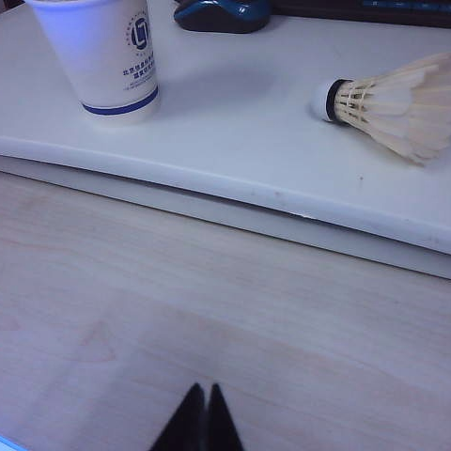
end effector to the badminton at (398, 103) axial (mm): 170
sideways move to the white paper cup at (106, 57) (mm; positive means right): -82
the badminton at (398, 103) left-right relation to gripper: right
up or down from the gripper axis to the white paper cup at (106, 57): up
